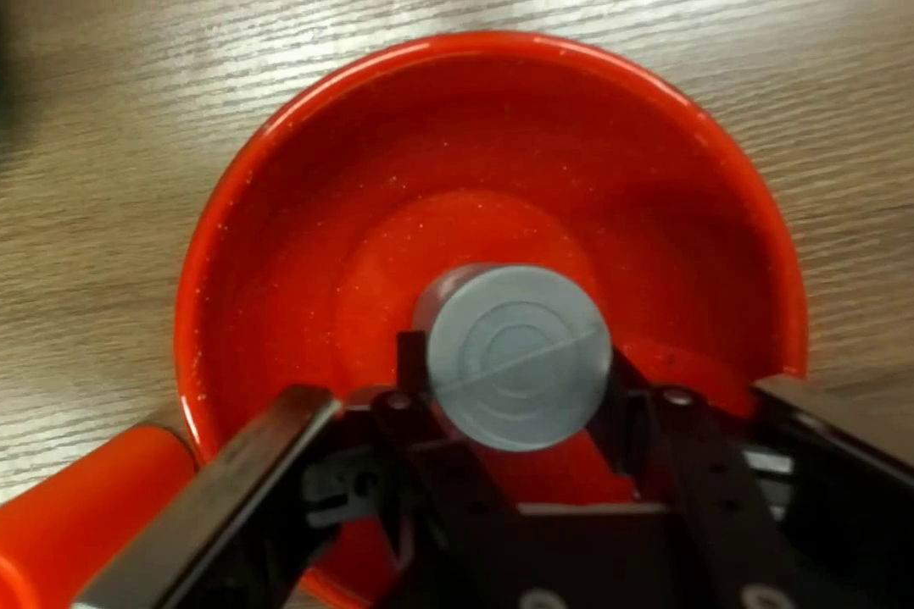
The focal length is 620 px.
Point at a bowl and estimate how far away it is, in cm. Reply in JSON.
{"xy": [487, 148], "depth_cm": 19.4}
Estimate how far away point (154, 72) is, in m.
0.215
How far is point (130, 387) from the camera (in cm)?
22.9
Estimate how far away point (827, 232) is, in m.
0.202
